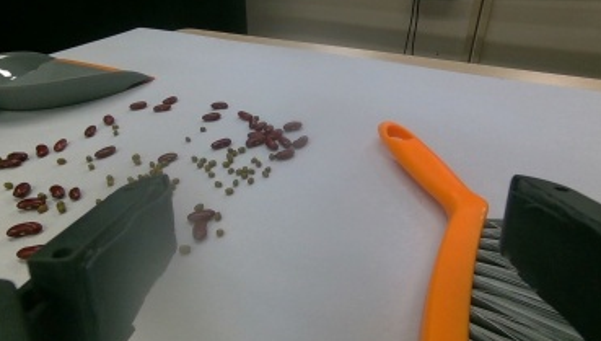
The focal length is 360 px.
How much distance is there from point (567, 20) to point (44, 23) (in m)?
1.505

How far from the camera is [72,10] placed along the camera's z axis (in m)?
0.836

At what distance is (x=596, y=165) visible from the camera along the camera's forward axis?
239 mm

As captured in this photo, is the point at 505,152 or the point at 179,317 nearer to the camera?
the point at 179,317

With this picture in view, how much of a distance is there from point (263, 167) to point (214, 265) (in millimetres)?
89

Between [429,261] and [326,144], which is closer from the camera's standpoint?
[429,261]

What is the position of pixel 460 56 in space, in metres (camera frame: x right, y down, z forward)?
(0.620, -0.443, 1.354)

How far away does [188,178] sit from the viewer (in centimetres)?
24.7

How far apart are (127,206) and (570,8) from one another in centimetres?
148.6

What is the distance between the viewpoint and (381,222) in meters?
0.203

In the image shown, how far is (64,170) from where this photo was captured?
0.262 meters

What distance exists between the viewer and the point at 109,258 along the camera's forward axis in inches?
2.55

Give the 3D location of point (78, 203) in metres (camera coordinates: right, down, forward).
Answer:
(-0.144, 0.021, 0.230)

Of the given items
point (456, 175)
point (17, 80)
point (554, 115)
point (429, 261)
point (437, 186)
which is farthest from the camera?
point (17, 80)

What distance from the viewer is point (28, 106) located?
0.346 meters

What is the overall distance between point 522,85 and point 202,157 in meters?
0.318

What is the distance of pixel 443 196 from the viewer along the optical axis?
0.672 feet

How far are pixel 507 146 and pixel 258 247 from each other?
7.93 inches

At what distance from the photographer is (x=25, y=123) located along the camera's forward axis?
33.2 centimetres

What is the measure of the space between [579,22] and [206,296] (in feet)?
4.770

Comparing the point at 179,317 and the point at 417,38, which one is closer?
the point at 179,317

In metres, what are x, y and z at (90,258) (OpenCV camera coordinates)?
(-0.035, 0.015, 0.060)

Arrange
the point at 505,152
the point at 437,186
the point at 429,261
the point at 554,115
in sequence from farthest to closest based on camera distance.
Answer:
the point at 554,115 > the point at 505,152 > the point at 437,186 > the point at 429,261
